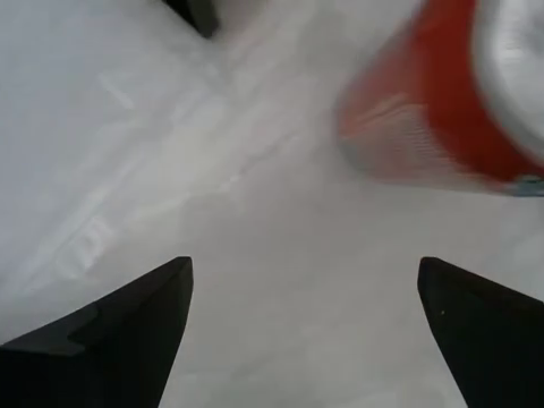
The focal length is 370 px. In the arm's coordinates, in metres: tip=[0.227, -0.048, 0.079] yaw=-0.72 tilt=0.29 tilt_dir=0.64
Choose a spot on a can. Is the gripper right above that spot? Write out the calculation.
Can: at (484, 108)
Spot straight below the gripper: (278, 233)
Error right in the image ≈ 0.034 m
Error up in the image ≈ 0.042 m
Image right, in the arm's axes = (cos(yaw), sin(yaw)) = (cos(-0.72), sin(-0.72)) = (0.752, -0.659)
Image up, in the arm's axes = (-sin(yaw), cos(yaw)) = (0.659, 0.752)
Move = error right × image right + error up × image up = 0.034 × (0.752, -0.659) + 0.042 × (0.659, 0.752) = (0.053, 0.009) m
Goal = tip + move = (0.227, -0.048) + (0.053, 0.009) = (0.280, -0.039) m
Distance to move = √(0.053² + 0.009²) = 0.054 m
Lined up (within 0.02 m)? 0.054 ≥ 0.02, so no
